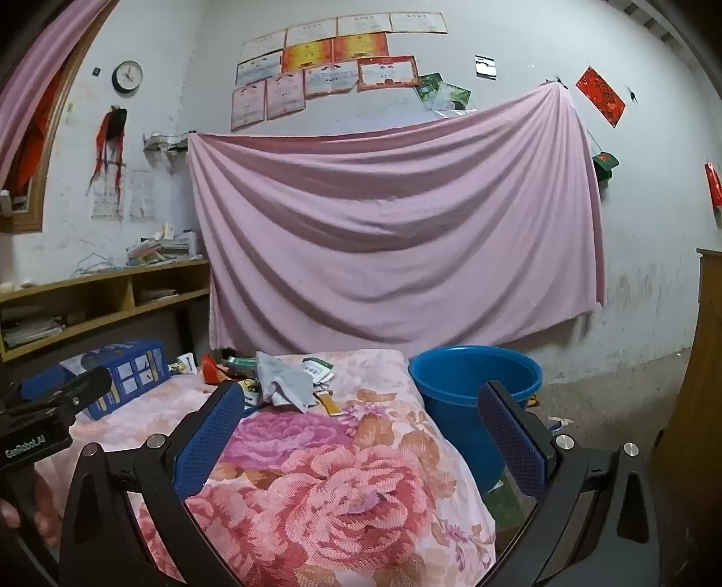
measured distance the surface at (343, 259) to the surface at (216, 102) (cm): 117.4
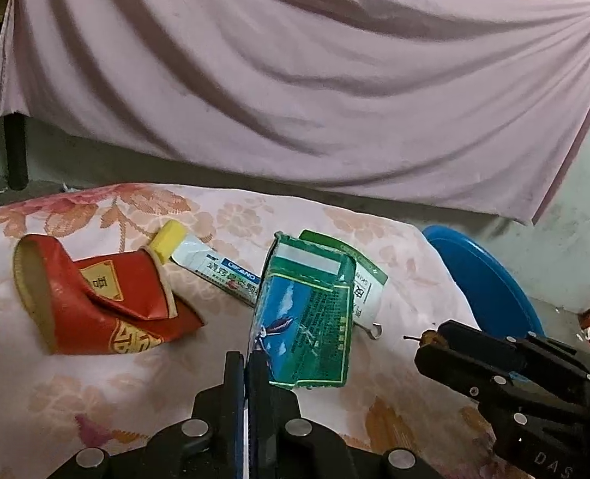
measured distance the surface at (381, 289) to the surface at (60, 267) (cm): 20.1
